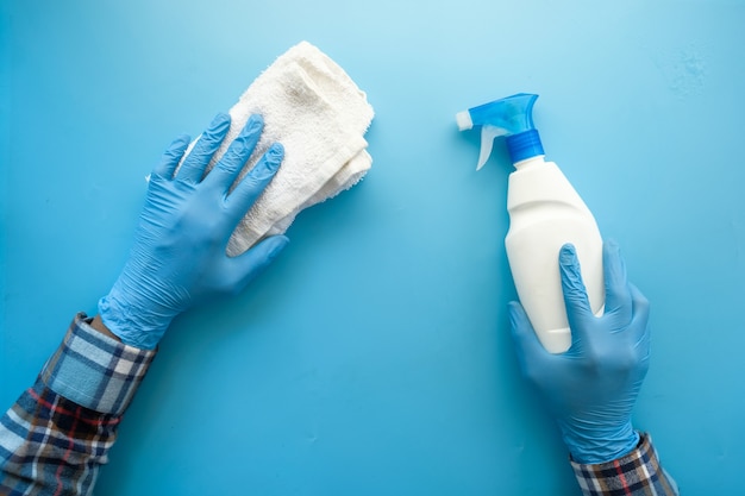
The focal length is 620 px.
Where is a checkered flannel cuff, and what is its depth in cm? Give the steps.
Location: (95, 369)
Opposite edges: (51, 357), (141, 381)
Size in pixels = sqrt((141 - 51)^2 + (381 - 357)^2) = 93 px
Actual size: about 8.7 cm
Depth = focal length * actual size / size in pixels = 620 * 8.7 / 93 = 58.0 cm
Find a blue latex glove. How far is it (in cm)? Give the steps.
Location: (192, 233)
Opposite edges: (127, 343), (258, 117)
Size in pixels = sqrt((258 - 127)^2 + (343 - 117)^2) = 261 px
Actual size: about 25.0 cm
Depth = focal length * actual size / size in pixels = 620 * 25.0 / 261 = 59.4 cm
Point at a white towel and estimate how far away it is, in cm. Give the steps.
Location: (305, 137)
Opposite edges: (243, 251), (326, 56)
Size in pixels = sqrt((326 - 243)^2 + (251 - 56)^2) = 212 px
Actual size: about 20.2 cm
Depth = focal length * actual size / size in pixels = 620 * 20.2 / 212 = 59.1 cm
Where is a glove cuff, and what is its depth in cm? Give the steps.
Location: (132, 321)
Opposite edges: (99, 303), (162, 337)
Size in pixels = sqrt((162 - 99)^2 + (337 - 303)^2) = 72 px
Actual size: about 6.9 cm
Depth = focal length * actual size / size in pixels = 620 * 6.9 / 72 = 59.4 cm
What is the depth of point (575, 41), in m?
0.650
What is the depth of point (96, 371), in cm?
58.5
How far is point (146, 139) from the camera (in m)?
0.640
